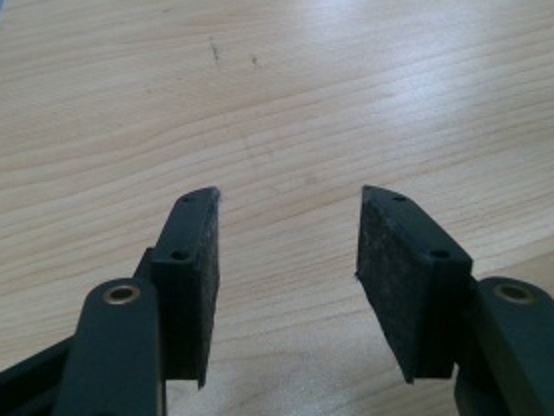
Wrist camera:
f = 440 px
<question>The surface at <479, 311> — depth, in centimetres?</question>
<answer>approximately 7.2 centimetres</answer>
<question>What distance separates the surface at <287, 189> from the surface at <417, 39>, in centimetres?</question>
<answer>approximately 13.6 centimetres</answer>
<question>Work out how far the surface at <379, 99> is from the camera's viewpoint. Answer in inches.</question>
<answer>approximately 8.7 inches</answer>
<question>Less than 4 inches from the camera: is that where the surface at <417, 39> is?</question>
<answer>no</answer>
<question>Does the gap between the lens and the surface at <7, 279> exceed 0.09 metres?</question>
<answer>yes</answer>
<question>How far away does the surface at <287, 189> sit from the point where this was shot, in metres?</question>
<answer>approximately 0.187 metres</answer>
